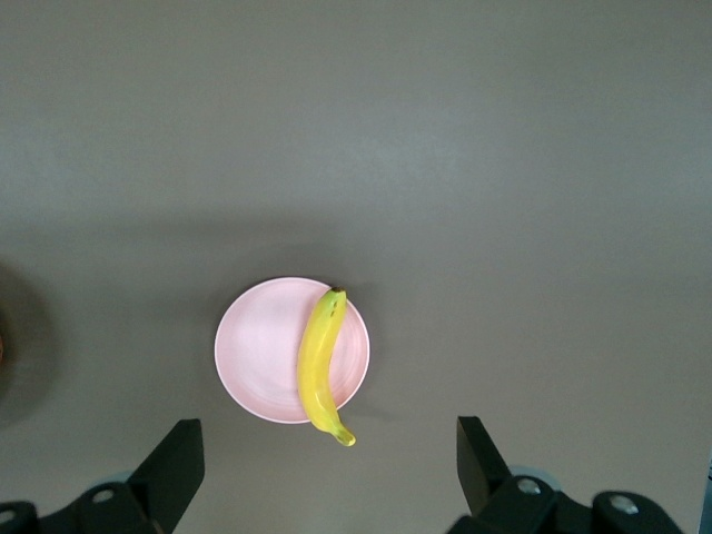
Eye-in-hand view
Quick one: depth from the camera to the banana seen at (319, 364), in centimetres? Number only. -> 53.5
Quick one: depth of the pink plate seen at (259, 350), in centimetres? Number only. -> 56.3
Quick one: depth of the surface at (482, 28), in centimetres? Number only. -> 51.9
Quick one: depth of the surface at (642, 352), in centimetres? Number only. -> 61.2
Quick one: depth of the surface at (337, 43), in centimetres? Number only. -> 51.0
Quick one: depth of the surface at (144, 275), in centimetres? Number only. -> 54.2
